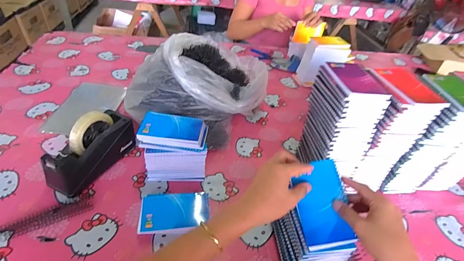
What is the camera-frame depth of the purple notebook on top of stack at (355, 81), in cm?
53.8
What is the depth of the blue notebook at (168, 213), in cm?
54.4
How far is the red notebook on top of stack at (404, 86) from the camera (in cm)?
52.8
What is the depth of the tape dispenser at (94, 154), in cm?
60.7
